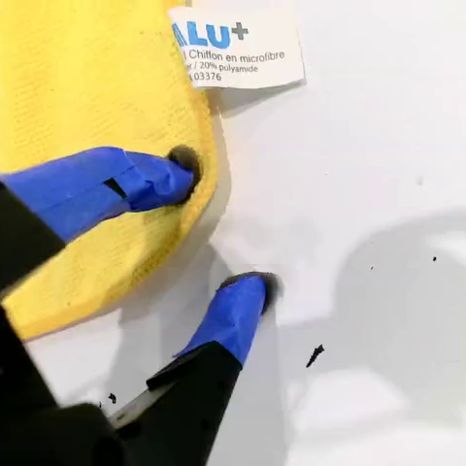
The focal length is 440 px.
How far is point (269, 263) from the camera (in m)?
0.152
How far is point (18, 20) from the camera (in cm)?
17.2
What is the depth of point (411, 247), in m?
0.138
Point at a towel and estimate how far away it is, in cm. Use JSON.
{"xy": [77, 87], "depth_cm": 16.5}
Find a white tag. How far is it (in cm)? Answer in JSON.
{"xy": [236, 49], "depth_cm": 14.3}
